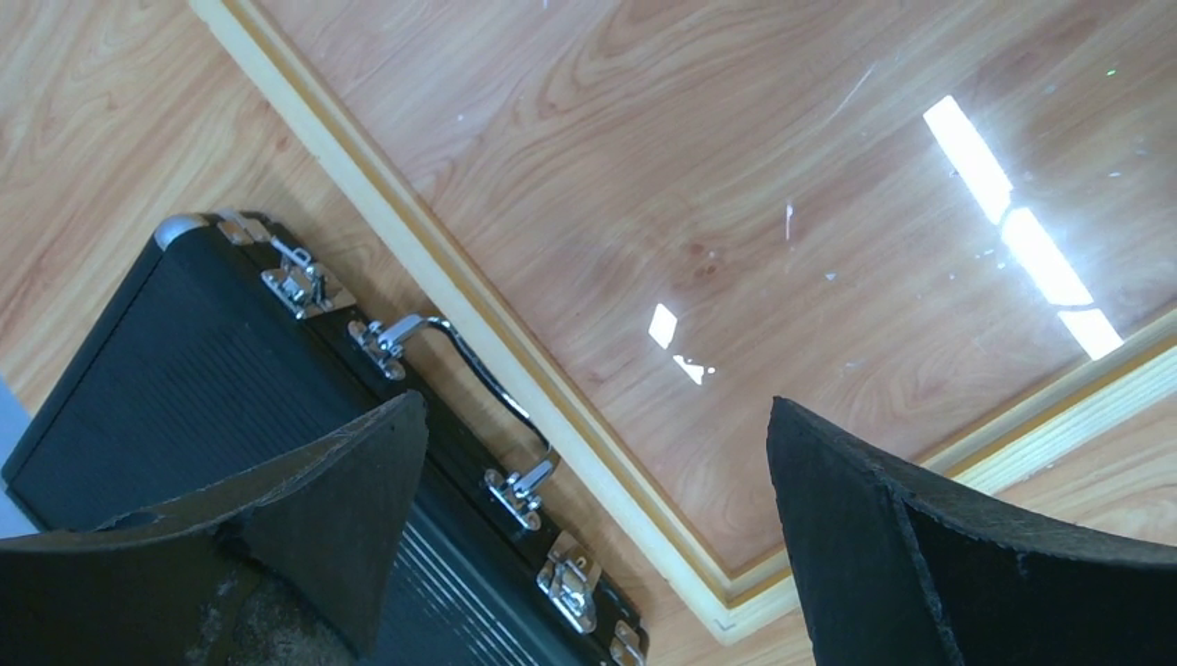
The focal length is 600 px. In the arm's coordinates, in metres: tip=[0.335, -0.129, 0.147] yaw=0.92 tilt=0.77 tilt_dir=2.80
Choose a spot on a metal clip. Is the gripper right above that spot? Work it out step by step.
Metal clip: at (569, 575)
Spot straight below the gripper: (675, 332)
Error right in the picture ≈ -0.037 m
Error up in the picture ≈ -0.106 m
Picture right, in the arm's axes = (cos(yaw), sin(yaw)) = (cos(0.92), sin(0.92)) = (0.606, 0.796)
Picture up, in the arm's axes = (-sin(yaw), cos(yaw)) = (-0.796, 0.606)
Move = error right × picture right + error up × picture up = -0.037 × (0.606, 0.796) + (-0.106) × (-0.796, 0.606) = (0.062, -0.094) m
Goal = tip + move = (0.335, -0.129) + (0.062, -0.094) = (0.397, -0.223) m
Length of the move = √(0.062² + (-0.094)²) = 0.113 m
Lined up (within 0.02 m)? 0.113 ≥ 0.02, so no
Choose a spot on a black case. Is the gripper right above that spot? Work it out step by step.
Black case: at (206, 382)
Spot straight below the gripper: (675, 332)
Error right in the picture ≈ -0.198 m
Error up in the picture ≈ -0.024 m
Picture right, in the arm's axes = (cos(yaw), sin(yaw)) = (cos(0.92), sin(0.92)) = (0.606, 0.796)
Picture up, in the arm's axes = (-sin(yaw), cos(yaw)) = (-0.796, 0.606)
Move = error right × picture right + error up × picture up = -0.198 × (0.606, 0.796) + (-0.024) × (-0.796, 0.606) = (-0.101, -0.172) m
Goal = tip + move = (0.335, -0.129) + (-0.101, -0.172) = (0.234, -0.301) m
Length of the move = √((-0.101)² + (-0.172)²) = 0.199 m
Lined up (within 0.02 m)? 0.199 ≥ 0.02, so no
